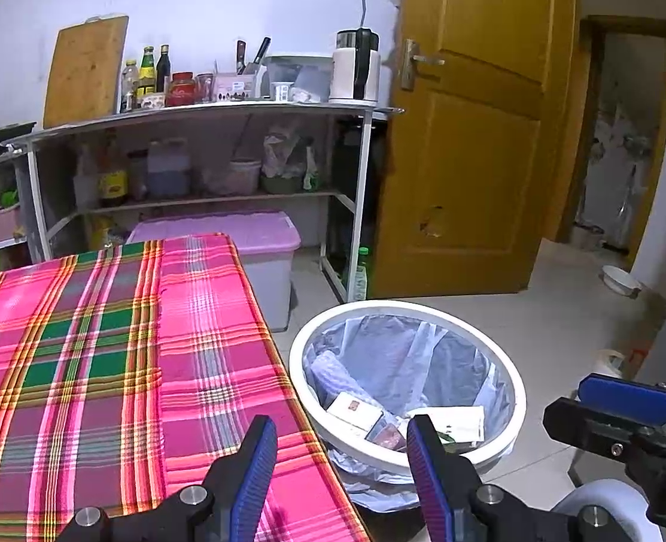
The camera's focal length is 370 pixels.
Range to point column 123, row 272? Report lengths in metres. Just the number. 0.433
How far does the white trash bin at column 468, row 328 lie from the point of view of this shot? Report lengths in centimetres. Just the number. 42.0
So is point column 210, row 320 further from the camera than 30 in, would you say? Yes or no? No
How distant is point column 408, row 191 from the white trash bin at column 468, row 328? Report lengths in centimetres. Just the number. 92.0
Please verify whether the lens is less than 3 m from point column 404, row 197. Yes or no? Yes
